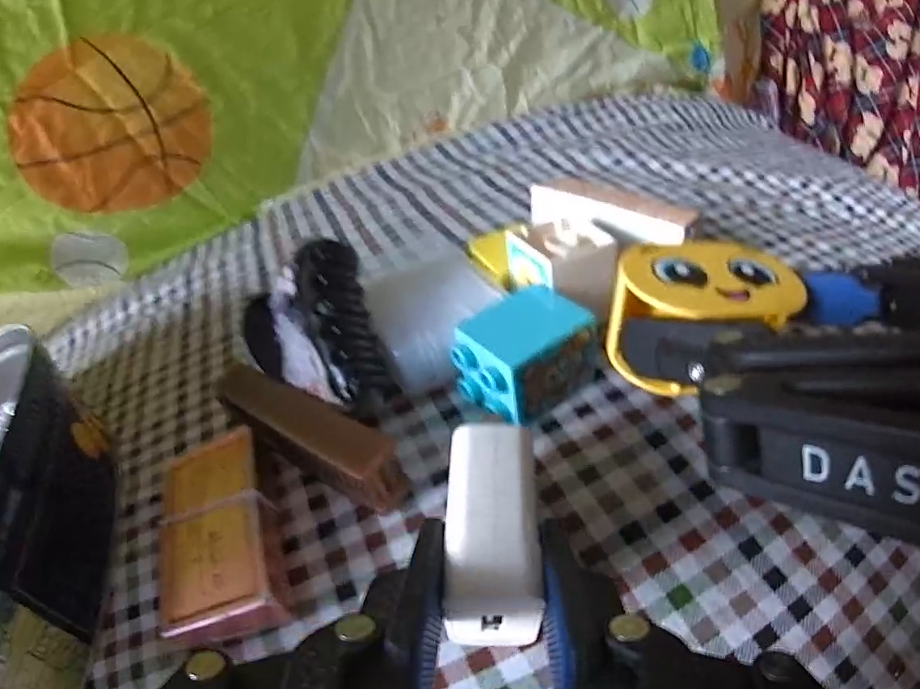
Input: Imagine a barrier running down the left edge of the frame. Which would be nearer to it sideways, the brown bar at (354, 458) or the white charger block at (494, 600)?
Output: the brown bar
Input: If the white charger block at (494, 600) had been mistakenly moved to exactly where the brown bar is, which way would it need to go back in the image, right or left?
Output: right
